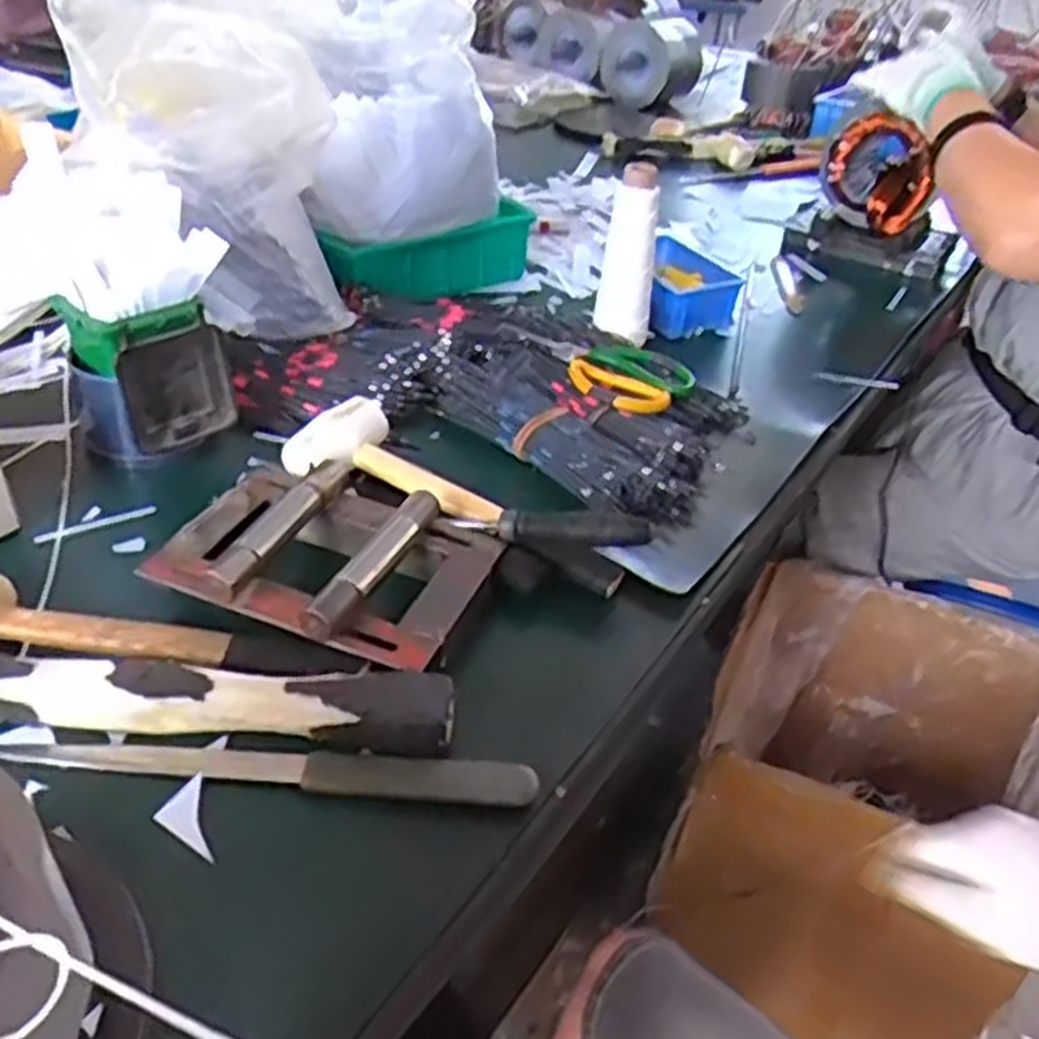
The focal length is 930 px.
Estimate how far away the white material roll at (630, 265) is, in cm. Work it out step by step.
Edge pixels: (636, 162), (619, 338)
Physical size ≈ 16.7 cm
Apparent size = √((636 - 619)² + (338 - 162)²) = 177 px
Depth = focal length · physical size / apparent size = 930 · 16.7 / 177 = 87.7 cm
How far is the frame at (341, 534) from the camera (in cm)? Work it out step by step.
Edge pixels: (138, 574), (502, 546)
Physical size ≈ 23.5 cm
Apparent size = √((502 - 138)² + (574 - 546)²) = 365 px
Depth = focal length · physical size / apparent size = 930 · 23.5 / 365 = 59.9 cm
